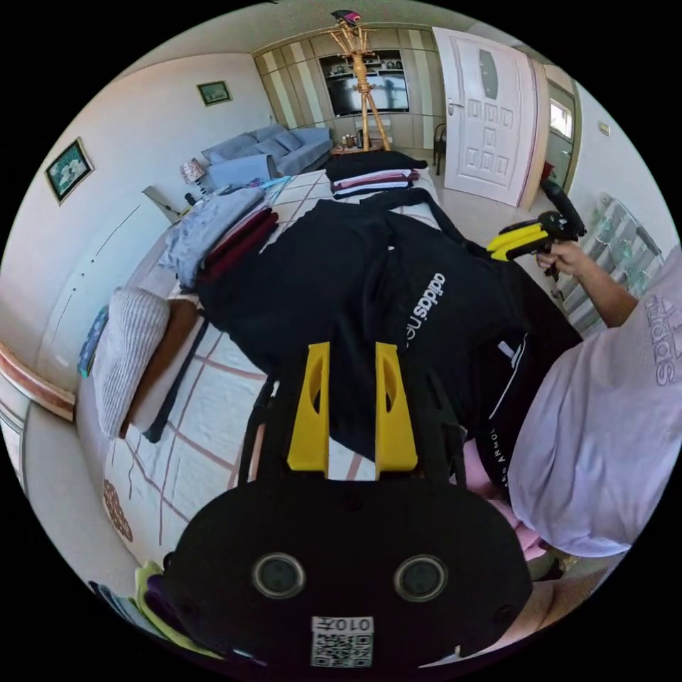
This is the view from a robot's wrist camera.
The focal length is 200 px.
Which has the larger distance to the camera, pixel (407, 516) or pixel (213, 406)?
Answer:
Pixel (213, 406).
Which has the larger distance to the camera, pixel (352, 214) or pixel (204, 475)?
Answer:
Pixel (352, 214).
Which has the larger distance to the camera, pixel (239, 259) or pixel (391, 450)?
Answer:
Pixel (239, 259).
